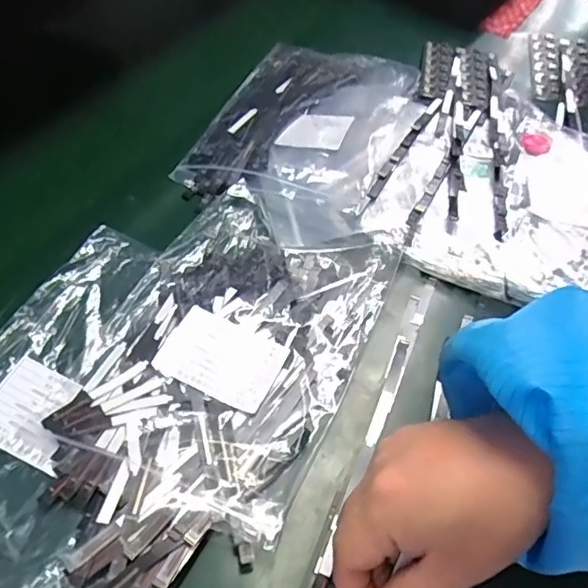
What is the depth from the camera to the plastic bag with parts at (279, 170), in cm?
48.1
